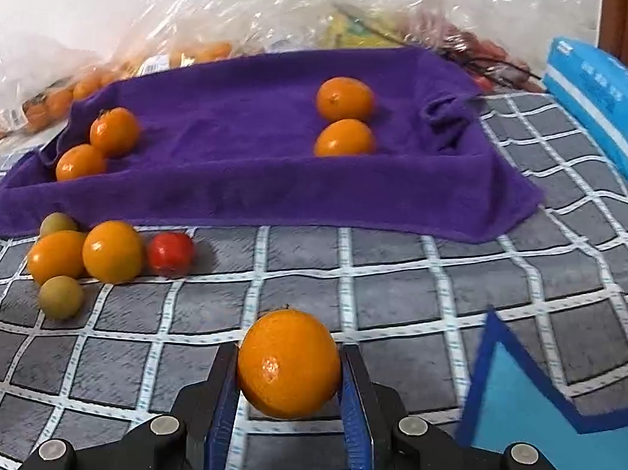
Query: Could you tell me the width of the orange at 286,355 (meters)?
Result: about 0.029 m
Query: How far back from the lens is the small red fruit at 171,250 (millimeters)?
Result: about 179 mm
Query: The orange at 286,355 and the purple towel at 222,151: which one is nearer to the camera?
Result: the orange
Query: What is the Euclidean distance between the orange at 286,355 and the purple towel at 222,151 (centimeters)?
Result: about 20.0 cm
